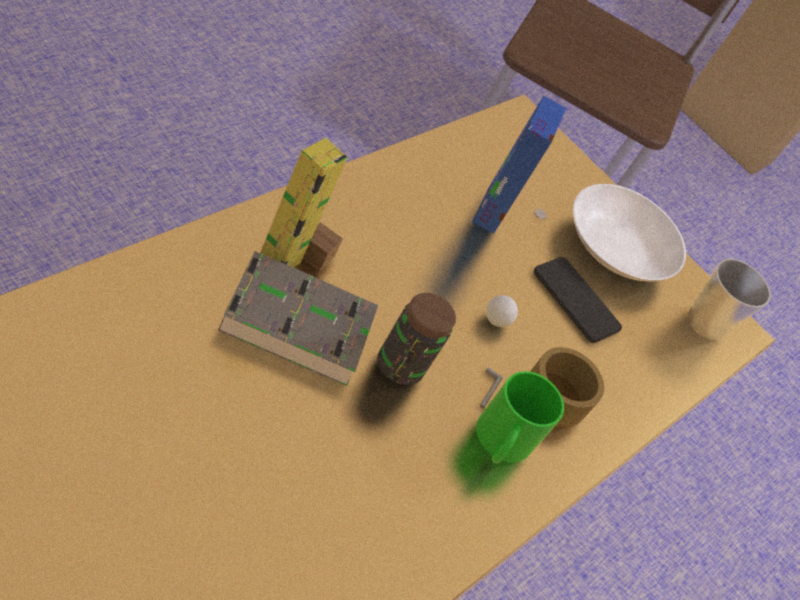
Q: Longest side of the phone — how long? Tell me briefly.
A: Probably 0.14 metres.
Q: need width of the mug near x=510, y=427
Tell me briefly.
A: About 0.08 metres, judging by the image.
Q: The mug near x=510, y=427 — how long is it? Tell me briefly.
A: About 0.11 metres, I think.
